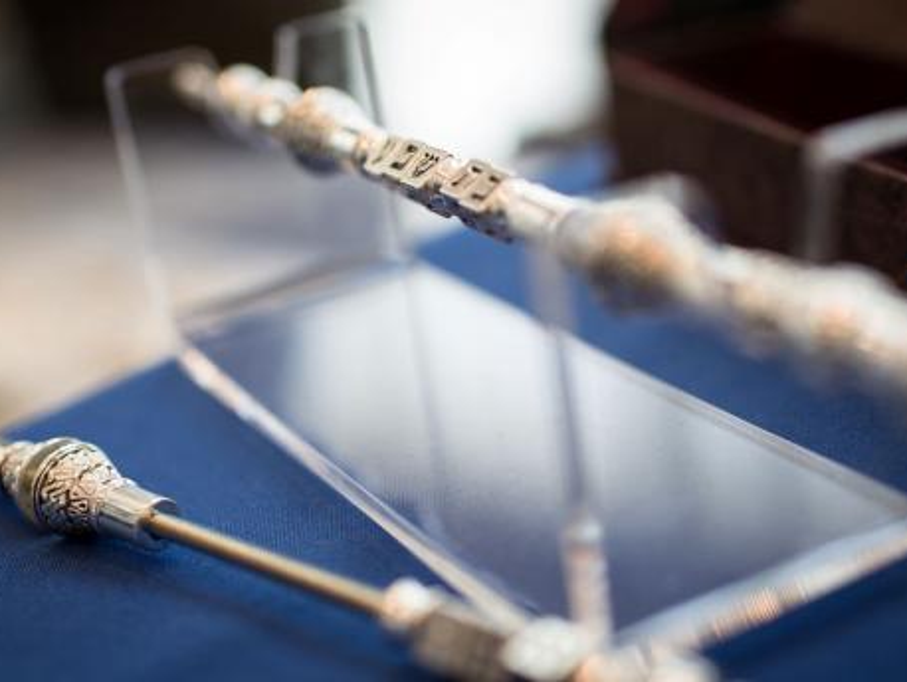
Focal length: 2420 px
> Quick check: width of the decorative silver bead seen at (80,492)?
Approximately 1.6 cm
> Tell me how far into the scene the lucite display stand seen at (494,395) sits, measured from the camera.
Approximately 44.5 cm
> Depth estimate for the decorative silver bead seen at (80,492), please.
Approximately 41.5 cm
